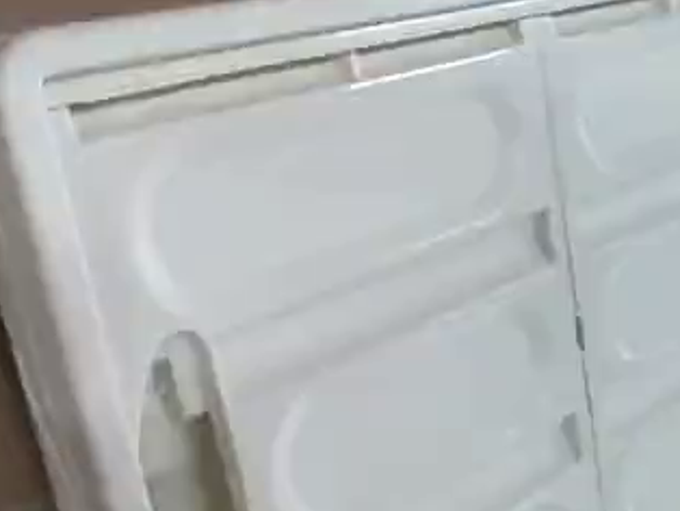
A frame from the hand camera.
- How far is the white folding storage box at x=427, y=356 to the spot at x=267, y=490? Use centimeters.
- roughly 7.6 cm
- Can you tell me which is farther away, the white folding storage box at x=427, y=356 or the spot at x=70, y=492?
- the white folding storage box at x=427, y=356
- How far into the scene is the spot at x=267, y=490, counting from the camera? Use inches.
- roughly 10.0 in
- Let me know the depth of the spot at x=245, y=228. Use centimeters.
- roughly 24.6 cm
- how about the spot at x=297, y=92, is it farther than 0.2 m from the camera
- yes
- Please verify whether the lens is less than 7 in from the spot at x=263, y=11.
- no
